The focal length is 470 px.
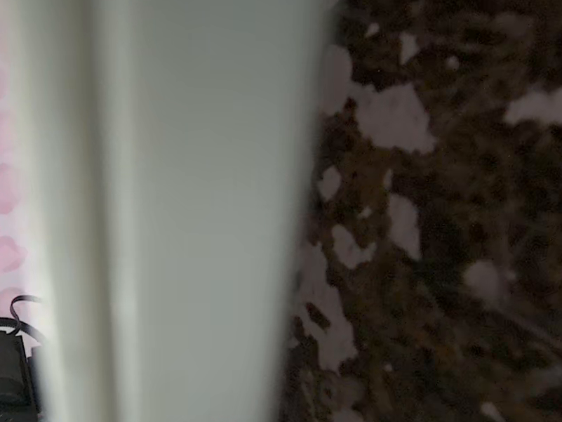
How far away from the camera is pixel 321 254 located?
0.143 meters

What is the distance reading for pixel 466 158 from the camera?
10.6 centimetres

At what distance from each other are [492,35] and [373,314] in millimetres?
62

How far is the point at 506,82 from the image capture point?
0.324 feet

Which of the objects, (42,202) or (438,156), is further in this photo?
(438,156)

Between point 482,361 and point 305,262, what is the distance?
0.056 meters

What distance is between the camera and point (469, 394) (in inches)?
4.30

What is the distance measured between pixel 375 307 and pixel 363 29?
0.205 feet

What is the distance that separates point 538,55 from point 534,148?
1.4cm

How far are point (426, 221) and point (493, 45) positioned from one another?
3.3 cm

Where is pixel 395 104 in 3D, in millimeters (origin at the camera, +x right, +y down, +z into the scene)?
(24, -21, 119)

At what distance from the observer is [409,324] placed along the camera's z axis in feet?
0.395

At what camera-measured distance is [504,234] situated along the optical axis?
101 millimetres

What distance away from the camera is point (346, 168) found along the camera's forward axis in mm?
133

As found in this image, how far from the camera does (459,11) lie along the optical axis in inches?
4.14

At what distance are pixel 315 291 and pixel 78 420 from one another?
4.00 inches

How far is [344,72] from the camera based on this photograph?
0.131 meters

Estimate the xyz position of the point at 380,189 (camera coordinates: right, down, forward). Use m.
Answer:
(0.022, -0.004, 0.124)

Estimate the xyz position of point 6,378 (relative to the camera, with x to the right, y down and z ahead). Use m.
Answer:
(-0.232, 0.132, 0.350)
